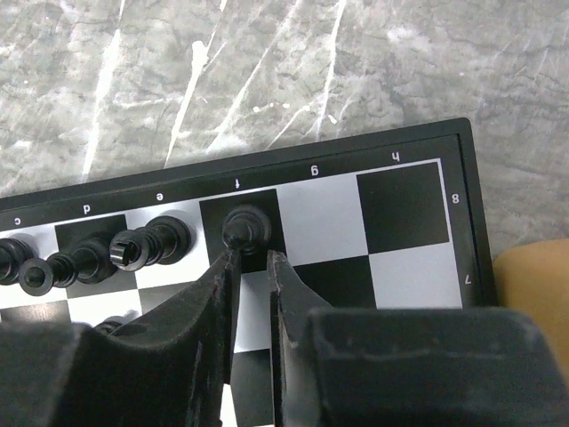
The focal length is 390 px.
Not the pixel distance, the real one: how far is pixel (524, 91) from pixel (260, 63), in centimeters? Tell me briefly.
About 11.2cm.
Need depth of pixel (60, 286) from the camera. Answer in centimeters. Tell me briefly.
The depth is 13.0cm.
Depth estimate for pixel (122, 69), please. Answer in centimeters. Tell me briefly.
Maybe 17.1cm.
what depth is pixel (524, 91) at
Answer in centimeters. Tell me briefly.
16.5cm or so.
